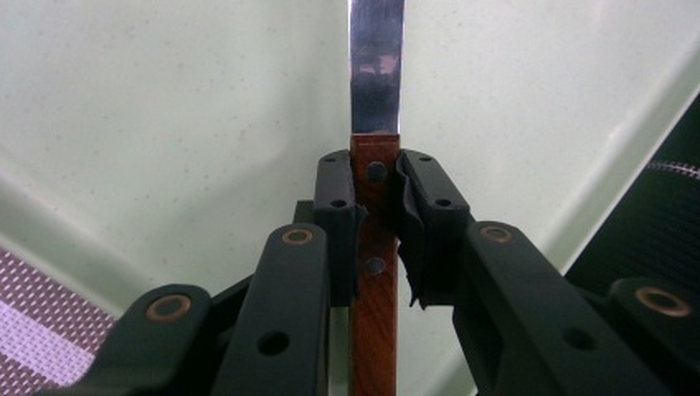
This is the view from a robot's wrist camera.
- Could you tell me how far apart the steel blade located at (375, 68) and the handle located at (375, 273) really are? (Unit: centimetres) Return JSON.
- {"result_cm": 5.5}
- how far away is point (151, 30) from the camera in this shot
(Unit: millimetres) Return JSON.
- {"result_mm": 97}
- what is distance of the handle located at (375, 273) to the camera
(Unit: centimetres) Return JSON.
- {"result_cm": 10.1}
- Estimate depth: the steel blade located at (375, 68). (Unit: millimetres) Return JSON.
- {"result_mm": 91}
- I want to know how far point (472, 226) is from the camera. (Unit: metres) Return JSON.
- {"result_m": 0.077}
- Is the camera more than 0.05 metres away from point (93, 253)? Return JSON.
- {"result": true}
